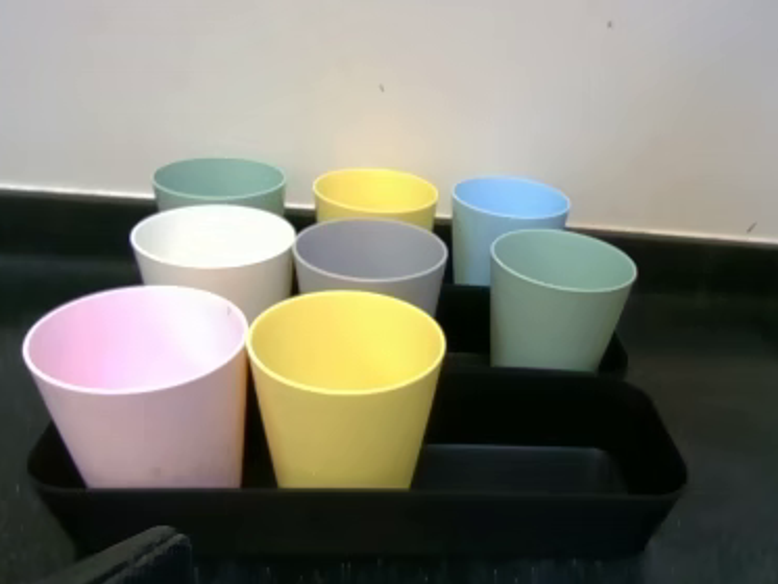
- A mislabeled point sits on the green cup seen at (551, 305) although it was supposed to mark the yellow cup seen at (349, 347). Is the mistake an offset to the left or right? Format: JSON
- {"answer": "right"}
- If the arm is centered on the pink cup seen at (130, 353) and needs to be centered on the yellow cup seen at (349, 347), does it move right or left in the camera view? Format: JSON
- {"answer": "right"}
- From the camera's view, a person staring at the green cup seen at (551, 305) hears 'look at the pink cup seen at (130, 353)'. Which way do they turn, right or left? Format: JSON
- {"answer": "left"}
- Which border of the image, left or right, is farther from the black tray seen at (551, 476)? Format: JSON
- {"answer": "left"}
